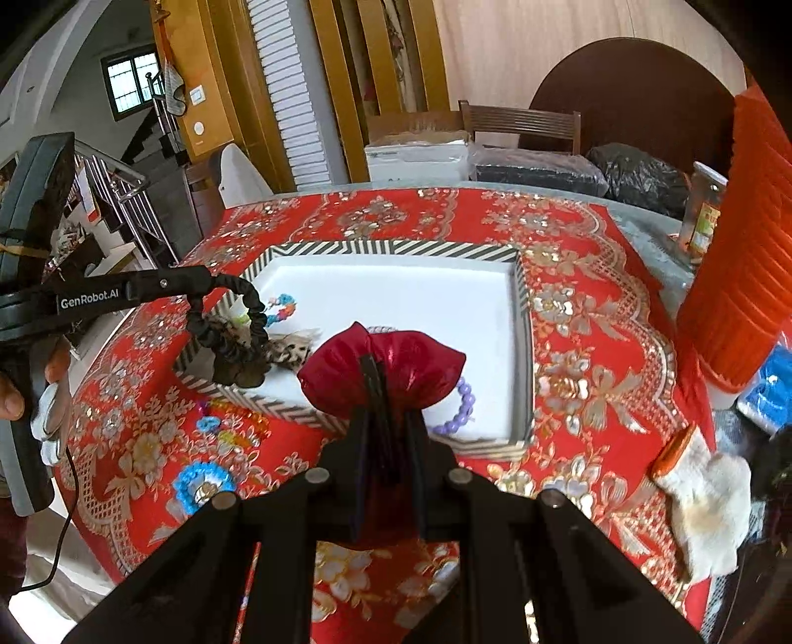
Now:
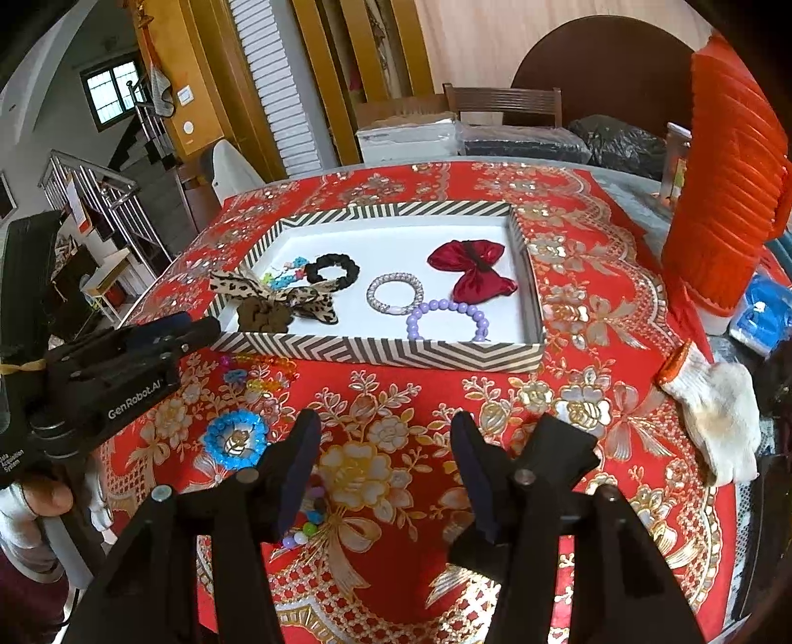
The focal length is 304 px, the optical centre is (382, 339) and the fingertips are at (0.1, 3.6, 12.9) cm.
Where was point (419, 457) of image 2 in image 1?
[380, 541]
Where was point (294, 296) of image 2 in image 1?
[270, 348]
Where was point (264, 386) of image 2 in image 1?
[235, 440]
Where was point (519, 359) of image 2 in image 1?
[501, 452]
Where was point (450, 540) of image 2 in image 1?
[404, 625]
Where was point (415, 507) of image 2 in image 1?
[371, 589]
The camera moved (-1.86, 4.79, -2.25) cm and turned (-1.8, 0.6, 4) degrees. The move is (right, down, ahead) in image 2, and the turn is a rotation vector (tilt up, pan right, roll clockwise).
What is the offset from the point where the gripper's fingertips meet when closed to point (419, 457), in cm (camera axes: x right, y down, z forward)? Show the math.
In image 1: (380, 541)
Lens distortion: too large to triangulate
Estimated depth: about 19.4 cm
Right of the camera: about 2.5 cm
Down from the camera: about 8.0 cm
From the fingertips = (right, down, depth) - fingertips = (2.5, 8.0, 19.4) - (0.1, 3.6, 12.9) = (2.4, 4.4, 6.5) cm
Between the fingers? no
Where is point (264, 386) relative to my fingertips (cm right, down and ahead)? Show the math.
In image 1: (235, 440)
Lens distortion: too large to triangulate
Estimated depth: about 25.7 cm
Right of the camera: about -10.6 cm
Down from the camera: about 4.3 cm
From the fingertips = (right, down, depth) - fingertips = (-10.6, 4.3, 25.7) - (0.1, 3.6, 12.9) = (-10.7, 0.7, 12.8) cm
Between the fingers? no
